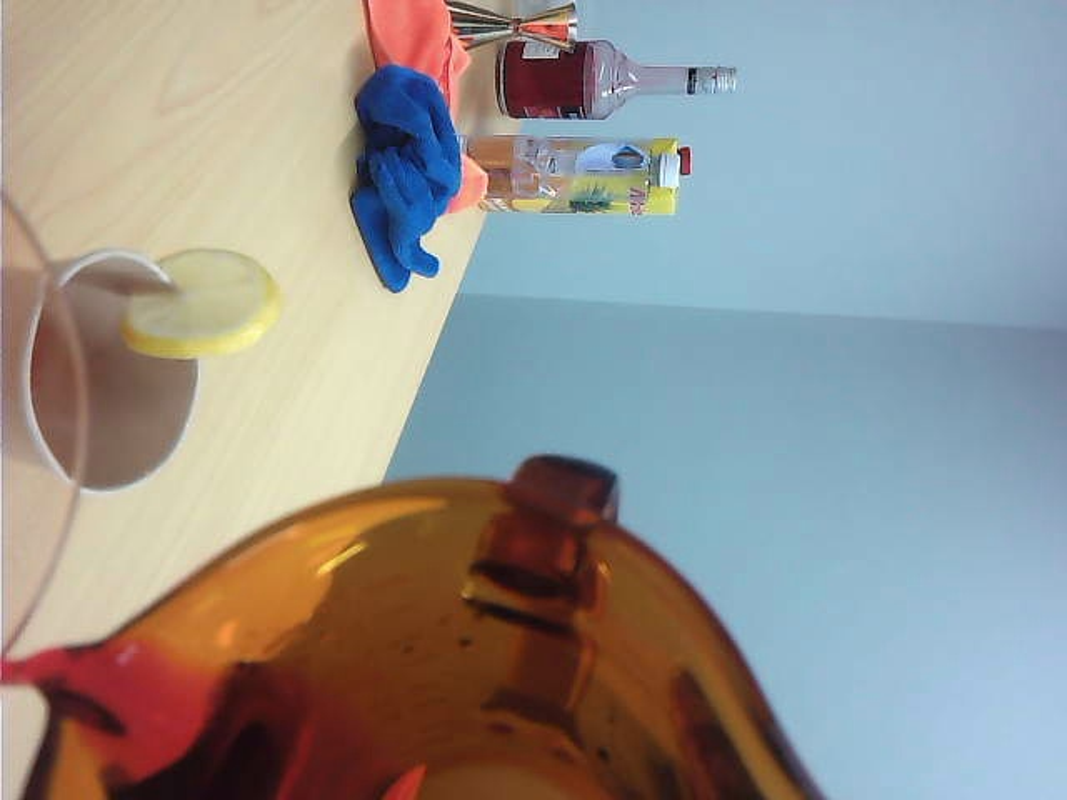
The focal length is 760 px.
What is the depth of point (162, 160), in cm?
38.0
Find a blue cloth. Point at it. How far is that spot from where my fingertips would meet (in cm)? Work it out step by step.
Where the fingertips would meet: pixel (472, 692), depth ≈ 9.6 cm
Blue cloth: pixel (409, 162), depth ≈ 57.8 cm
Forward = object depth − fingertip depth = 57.8 − 9.6 = 48.2 cm
Right of the fingertips ≈ -9.3 cm
Down from the fingertips ≈ -21.6 cm
Straight-line distance = √(forward² + right² + down²) = √(48.2² + (-9.3)² + (-21.6)²) = 53.6 cm
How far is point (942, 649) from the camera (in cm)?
167.9
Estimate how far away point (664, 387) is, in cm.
223.6
